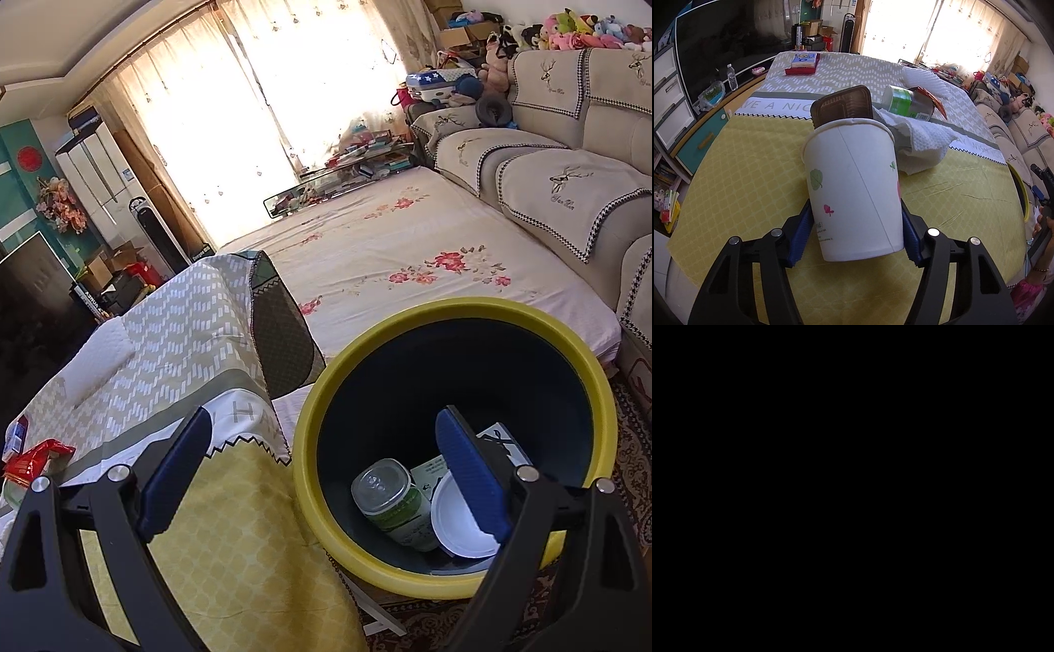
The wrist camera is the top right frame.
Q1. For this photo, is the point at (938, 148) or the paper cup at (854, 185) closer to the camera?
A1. The closer one is the paper cup at (854, 185).

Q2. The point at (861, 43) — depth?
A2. Approximately 209.8cm.

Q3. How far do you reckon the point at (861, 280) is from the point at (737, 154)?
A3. That's roughly 19.2cm.

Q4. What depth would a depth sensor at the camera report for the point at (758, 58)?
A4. Roughly 107.5cm from the viewpoint.

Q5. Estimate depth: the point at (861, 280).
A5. The camera is 10.3cm from the point at (861, 280).

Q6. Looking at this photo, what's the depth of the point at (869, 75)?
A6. It's about 33.0cm away.

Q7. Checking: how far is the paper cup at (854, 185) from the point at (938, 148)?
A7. Around 11.5cm.

